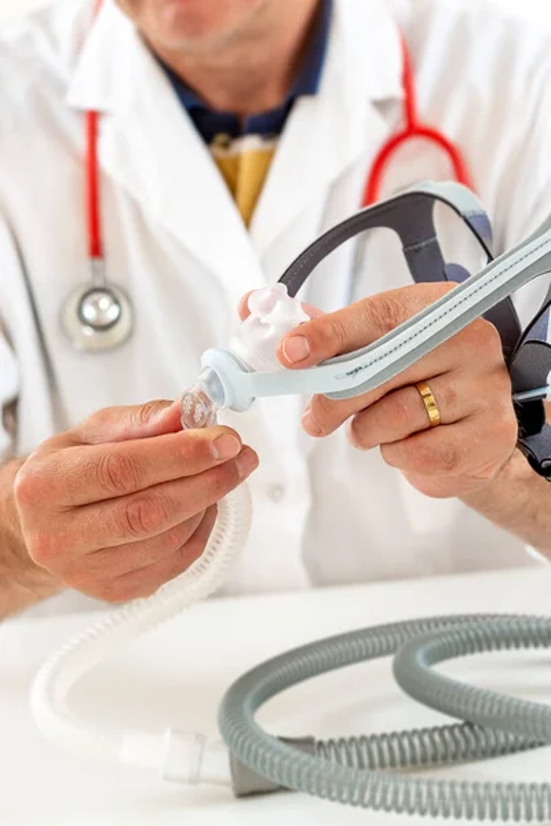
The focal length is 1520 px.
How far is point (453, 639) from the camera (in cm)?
78.3
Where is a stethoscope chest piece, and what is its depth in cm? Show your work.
Location: (97, 317)
Endpoints: (62, 324), (131, 310)
Span in the image = sqrt((131 - 62)**2 + (324 - 310)**2) = 70 px
True span ~ 4.5 cm
Distance from the camera = focal length * true span / span in the image = 1520 * 4.5 / 70 = 97.7 cm
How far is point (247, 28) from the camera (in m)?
0.984
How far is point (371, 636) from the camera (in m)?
0.801
